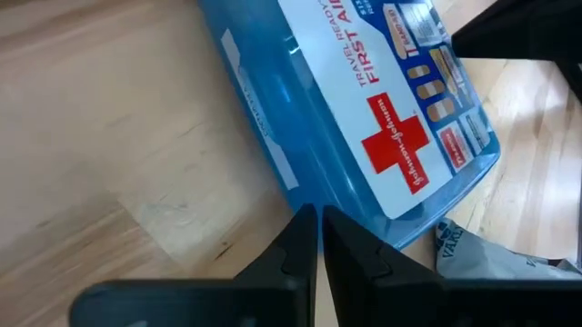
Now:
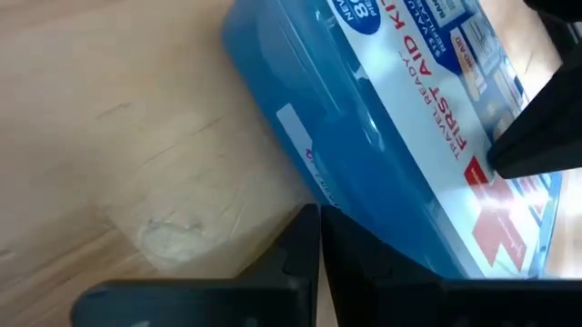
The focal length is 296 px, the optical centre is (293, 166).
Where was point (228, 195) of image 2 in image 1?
[209, 183]
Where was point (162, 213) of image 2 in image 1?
[157, 197]
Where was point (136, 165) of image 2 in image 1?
[137, 162]
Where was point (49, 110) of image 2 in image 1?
[73, 123]
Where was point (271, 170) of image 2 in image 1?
[245, 163]
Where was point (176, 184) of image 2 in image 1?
[168, 176]
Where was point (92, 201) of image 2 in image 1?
[105, 188]
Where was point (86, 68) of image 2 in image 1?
[97, 91]
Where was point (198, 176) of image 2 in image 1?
[185, 169]
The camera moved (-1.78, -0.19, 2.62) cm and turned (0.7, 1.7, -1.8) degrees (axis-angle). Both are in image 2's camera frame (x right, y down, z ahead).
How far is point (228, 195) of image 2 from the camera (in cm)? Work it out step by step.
In image 1: (209, 183)
Lens distortion: small
With the camera's turn undone = (209, 183) rotated by (-0.7, -1.7, 1.8) degrees = (199, 184)
Disparity in x = 199 - 228 = -29 px
Pixels from centre = 199 - 293 = -94 px
Depth = (focal length * move right - pixels from centre * move ahead) / disparity = (296 * (-1.78) - (-94) * 2.62) / (-29) = (-526.88 - (-246.28)) / (-29) = -280.6 / (-29) = 9.7 cm
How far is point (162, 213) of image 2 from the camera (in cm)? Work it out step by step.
In image 1: (157, 197)
Lens distortion: small
With the camera's turn undone = (157, 197) rotated by (-0.7, -1.7, 1.8) degrees = (145, 197)
Disparity in x = 145 - 162 = -17 px
Pixels from centre = 145 - 293 = -148 px
Depth = (focal length * move right - pixels from centre * move ahead) / disparity = (296 * (-1.78) - (-148) * 2.62) / (-17) = (-526.88 - (-387.76)) / (-17) = -139.12 / (-17) = 8.2 cm
